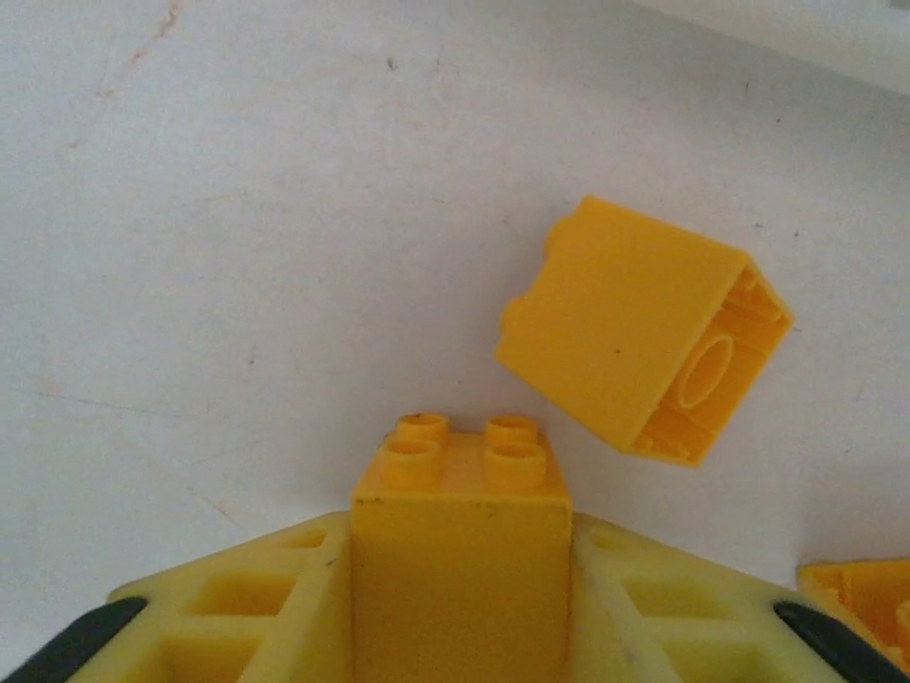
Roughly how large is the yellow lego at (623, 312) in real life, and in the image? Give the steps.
Actual size: about 4.1 cm
Edges: (547, 262), (744, 392)
Size in the image = sqrt((744 - 547)^2 + (392 - 262)^2) = 236 px
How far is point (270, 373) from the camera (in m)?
0.11
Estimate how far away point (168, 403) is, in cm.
11.5
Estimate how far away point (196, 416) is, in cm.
11.5
